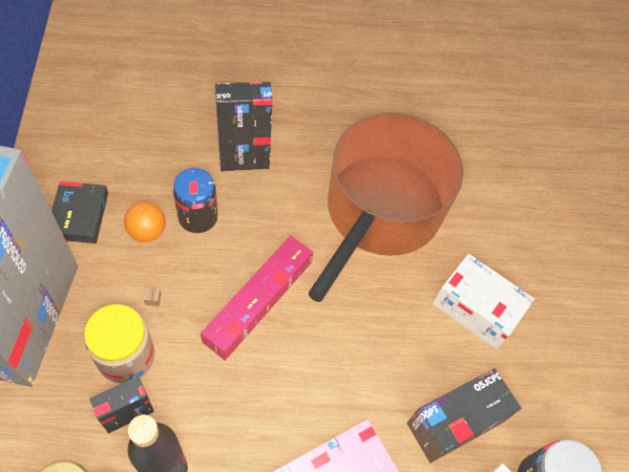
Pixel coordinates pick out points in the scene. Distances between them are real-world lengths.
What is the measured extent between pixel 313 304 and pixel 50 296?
386mm

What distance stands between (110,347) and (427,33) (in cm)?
85.7

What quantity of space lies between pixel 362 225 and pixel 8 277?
1.567ft

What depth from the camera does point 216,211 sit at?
1100mm

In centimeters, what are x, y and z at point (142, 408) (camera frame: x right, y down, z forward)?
(-23.3, 23.3, 93.9)

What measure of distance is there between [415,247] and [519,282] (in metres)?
0.173

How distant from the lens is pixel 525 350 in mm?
1068

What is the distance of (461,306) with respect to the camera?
104.1cm

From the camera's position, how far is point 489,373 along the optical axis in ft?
3.152

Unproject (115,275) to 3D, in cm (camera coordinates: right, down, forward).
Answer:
(-30.7, 6.1, 107.2)

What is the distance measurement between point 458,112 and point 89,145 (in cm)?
65.6

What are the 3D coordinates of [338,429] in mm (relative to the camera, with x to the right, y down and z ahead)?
(34, 273, 988)

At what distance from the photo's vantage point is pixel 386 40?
4.433 feet

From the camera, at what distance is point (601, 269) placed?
114.6 cm

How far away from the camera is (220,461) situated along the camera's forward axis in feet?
3.128

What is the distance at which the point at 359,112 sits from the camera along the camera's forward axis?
126.3 cm

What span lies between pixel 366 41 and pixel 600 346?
689 millimetres

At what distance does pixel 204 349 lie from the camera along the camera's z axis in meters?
1.028
